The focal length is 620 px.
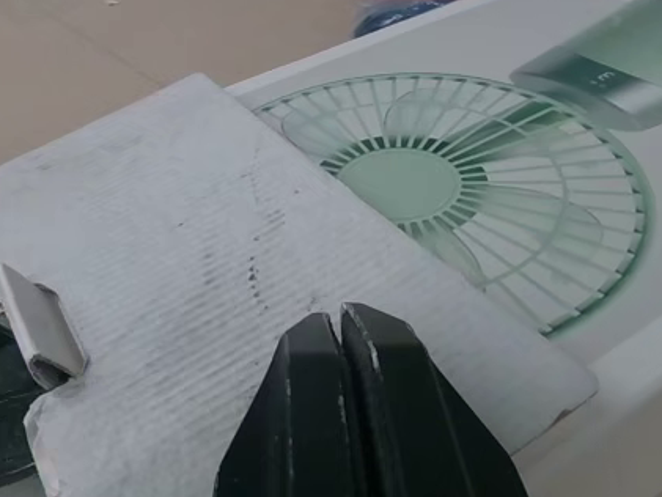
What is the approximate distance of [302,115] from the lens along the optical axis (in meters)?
0.175

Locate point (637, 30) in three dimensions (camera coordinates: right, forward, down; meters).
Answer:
(0.092, 0.195, -0.066)

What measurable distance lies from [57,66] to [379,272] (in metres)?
0.369

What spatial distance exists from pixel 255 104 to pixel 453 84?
2.27 inches

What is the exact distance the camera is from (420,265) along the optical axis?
0.127m

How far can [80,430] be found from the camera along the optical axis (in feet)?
0.338

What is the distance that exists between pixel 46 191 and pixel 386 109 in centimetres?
9.5

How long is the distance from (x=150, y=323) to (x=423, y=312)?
54mm

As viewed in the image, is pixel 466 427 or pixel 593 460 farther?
pixel 593 460

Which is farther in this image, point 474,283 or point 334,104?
point 334,104

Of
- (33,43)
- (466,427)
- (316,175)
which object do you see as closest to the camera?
(466,427)

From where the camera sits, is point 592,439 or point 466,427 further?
point 592,439

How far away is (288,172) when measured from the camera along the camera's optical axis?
6.12 inches

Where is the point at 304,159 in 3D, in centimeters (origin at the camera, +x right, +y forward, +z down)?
(-0.7, 15.9, -2.3)

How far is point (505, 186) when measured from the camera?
0.477ft

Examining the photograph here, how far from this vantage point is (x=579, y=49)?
0.190m

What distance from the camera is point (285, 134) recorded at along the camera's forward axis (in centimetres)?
17.0

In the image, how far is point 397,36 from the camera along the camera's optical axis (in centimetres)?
20.9

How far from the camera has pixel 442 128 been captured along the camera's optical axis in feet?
0.542

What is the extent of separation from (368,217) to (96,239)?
65 millimetres

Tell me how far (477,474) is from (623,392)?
0.166 feet

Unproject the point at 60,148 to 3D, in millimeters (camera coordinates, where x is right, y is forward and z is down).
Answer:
(-80, 177, -29)

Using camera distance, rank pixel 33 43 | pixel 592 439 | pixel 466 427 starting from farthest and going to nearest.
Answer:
pixel 33 43 → pixel 592 439 → pixel 466 427
